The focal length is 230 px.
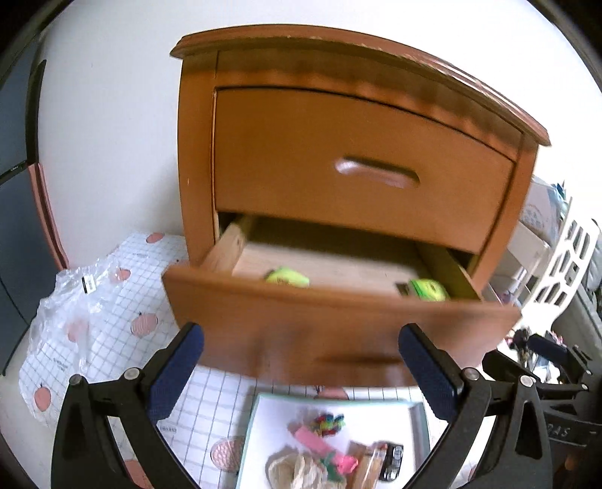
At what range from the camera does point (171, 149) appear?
1.909 ft

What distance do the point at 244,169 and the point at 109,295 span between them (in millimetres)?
527

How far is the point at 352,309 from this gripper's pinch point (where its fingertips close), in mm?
52

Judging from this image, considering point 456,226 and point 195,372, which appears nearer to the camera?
point 456,226

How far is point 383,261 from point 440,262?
0.11m

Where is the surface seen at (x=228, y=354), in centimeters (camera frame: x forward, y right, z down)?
(21.5, -7.4, 10.2)

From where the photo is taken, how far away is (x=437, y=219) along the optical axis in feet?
0.81

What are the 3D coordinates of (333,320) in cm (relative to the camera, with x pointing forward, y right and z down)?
(17.2, 2.5, 5.0)

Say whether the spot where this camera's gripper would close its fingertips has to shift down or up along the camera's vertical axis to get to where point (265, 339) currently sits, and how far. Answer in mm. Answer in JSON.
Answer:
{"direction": "down", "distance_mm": 38}

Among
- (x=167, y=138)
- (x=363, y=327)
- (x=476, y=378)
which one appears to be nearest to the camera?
(x=476, y=378)

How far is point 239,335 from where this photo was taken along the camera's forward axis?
193mm

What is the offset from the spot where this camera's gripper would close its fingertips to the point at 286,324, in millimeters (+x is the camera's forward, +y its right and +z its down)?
(48, -11, 19)

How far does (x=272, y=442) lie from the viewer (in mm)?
262

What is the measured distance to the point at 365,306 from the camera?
16.2 cm

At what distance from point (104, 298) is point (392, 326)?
0.64 m

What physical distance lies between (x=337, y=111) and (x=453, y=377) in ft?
0.76

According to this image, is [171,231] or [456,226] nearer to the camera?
[456,226]

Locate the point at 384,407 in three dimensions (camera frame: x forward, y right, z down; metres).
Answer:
(0.326, 0.149, 0.269)

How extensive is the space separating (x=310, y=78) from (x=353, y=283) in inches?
11.26

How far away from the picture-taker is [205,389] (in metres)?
0.33

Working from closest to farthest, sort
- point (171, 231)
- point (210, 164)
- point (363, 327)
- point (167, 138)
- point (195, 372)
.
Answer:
point (363, 327) < point (210, 164) < point (195, 372) < point (167, 138) < point (171, 231)

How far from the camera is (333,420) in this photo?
0.29 m

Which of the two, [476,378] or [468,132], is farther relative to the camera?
[468,132]

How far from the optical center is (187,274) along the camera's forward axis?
165 mm

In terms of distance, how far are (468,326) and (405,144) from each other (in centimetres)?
19.5

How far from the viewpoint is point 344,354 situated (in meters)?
0.20

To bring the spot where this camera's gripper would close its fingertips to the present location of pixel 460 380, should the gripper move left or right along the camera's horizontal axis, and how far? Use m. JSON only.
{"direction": "right", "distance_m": 0.057}
